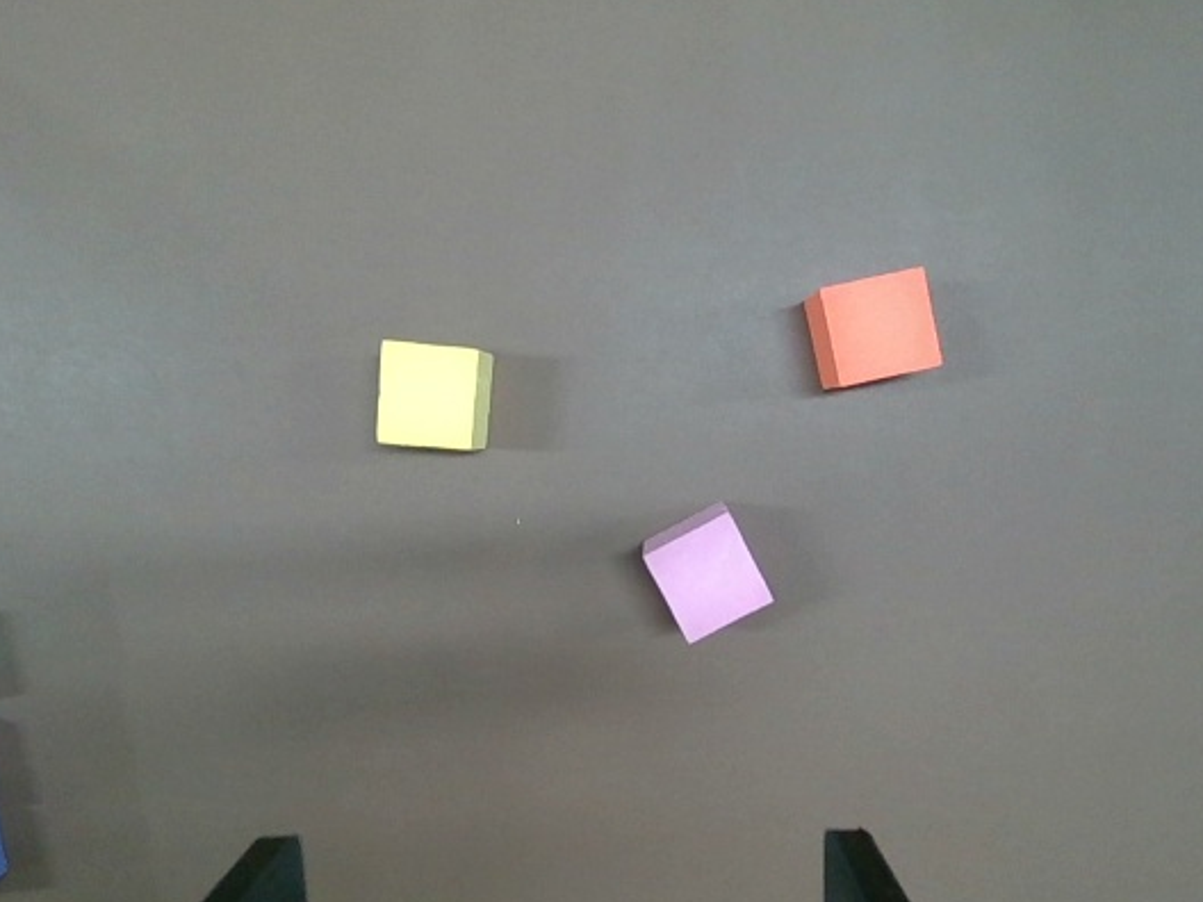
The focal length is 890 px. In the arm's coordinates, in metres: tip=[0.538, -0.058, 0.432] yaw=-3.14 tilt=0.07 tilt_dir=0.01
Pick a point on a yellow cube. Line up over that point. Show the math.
Yellow cube: at (434, 388)
Going straight down, the gripper lands at: (645, 531)
Error right in the image ≈ -0.124 m
Error up in the image ≈ 0.096 m
Image right, in the arm's axes = (cos(yaw), sin(yaw)) = (cos(-3.14), sin(-3.14)) = (-1.000, -0.002)
Image up, in the arm's axes = (-sin(yaw), cos(yaw)) = (0.002, -1.000)
Move = error right × image right + error up × image up = -0.124 × (-1.000, -0.002) + 0.096 × (0.002, -1.000) = (0.124, -0.096) m
New position = tip + move = (0.538, -0.058) + (0.124, -0.096) = (0.662, -0.154) m
Distance to move = √(0.124² + (-0.096)²) = 0.157 m
Lined up before moving (within 0.02 m)? 0.157 ≥ 0.02, so no
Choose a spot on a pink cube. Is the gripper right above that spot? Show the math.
Pink cube: at (702, 570)
Going straight down, the gripper lands at: (645, 531)
Error right in the image ≈ 0.036 m
Error up in the image ≈ -0.016 m
Image right, in the arm's axes = (cos(yaw), sin(yaw)) = (cos(-3.14), sin(-3.14)) = (-1.000, -0.002)
Image up, in the arm's axes = (-sin(yaw), cos(yaw)) = (0.002, -1.000)
Move = error right × image right + error up × image up = 0.036 × (-1.000, -0.002) + (-0.016) × (0.002, -1.000) = (-0.036, 0.016) m
New position = tip + move = (0.538, -0.058) + (-0.036, 0.016) = (0.502, -0.042) m
Distance to move = √((-0.036)² + 0.016²) = 0.039 m
Lined up (within 0.02 m)? 0.039 ≥ 0.02, so no
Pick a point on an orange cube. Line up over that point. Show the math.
Orange cube: at (876, 331)
Going straight down, the gripper lands at: (645, 531)
Error right in the image ≈ 0.137 m
Error up in the image ≈ 0.126 m
Image right, in the arm's axes = (cos(yaw), sin(yaw)) = (cos(-3.14), sin(-3.14)) = (-1.000, -0.002)
Image up, in the arm's axes = (-sin(yaw), cos(yaw)) = (0.002, -1.000)
Move = error right × image right + error up × image up = 0.137 × (-1.000, -0.002) + 0.126 × (0.002, -1.000) = (-0.137, -0.126) m
New position = tip + move = (0.538, -0.058) + (-0.137, -0.126) = (0.401, -0.184) m
Distance to move = √((-0.137)² + (-0.126)²) = 0.186 m
Lined up before moving (within 0.02 m)? 0.186 ≥ 0.02, so no
